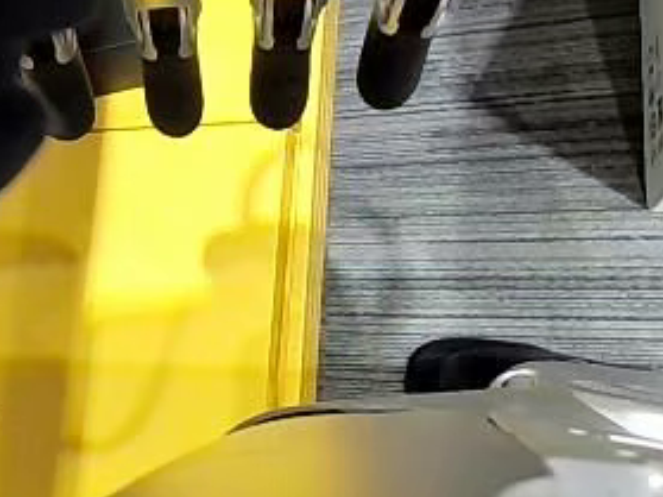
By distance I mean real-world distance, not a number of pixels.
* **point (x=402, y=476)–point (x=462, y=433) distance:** 0.018 m
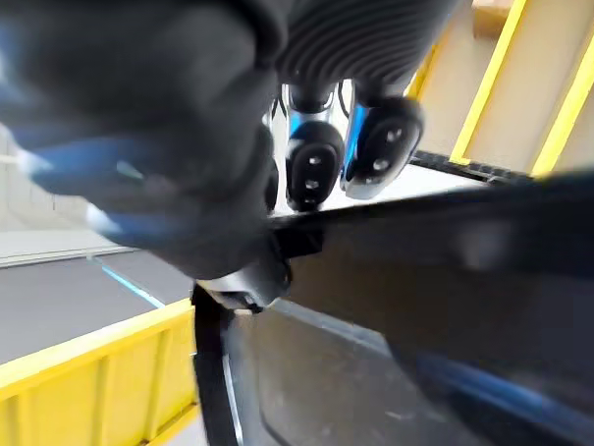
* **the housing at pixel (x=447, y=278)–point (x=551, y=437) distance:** 0.052 m
